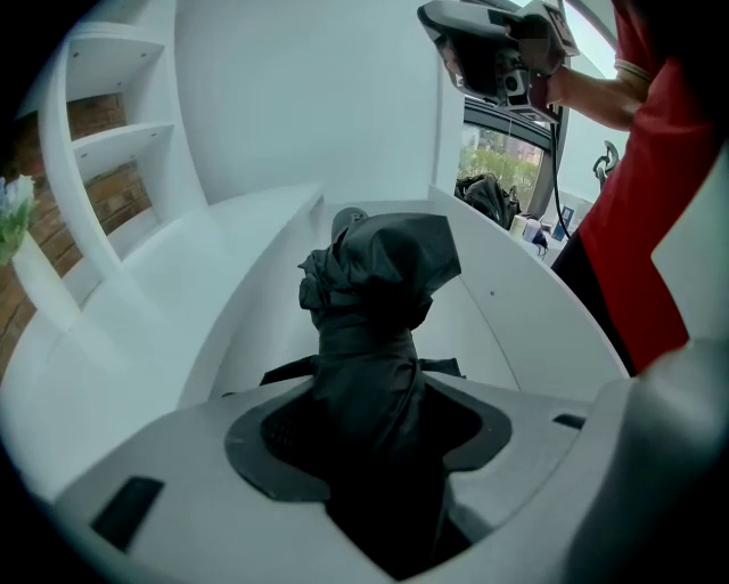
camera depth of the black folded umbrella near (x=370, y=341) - 9.7cm
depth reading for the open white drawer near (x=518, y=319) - 15.3cm
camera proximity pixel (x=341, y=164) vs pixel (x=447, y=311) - pixel (x=447, y=311)
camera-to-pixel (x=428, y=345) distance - 19.7cm
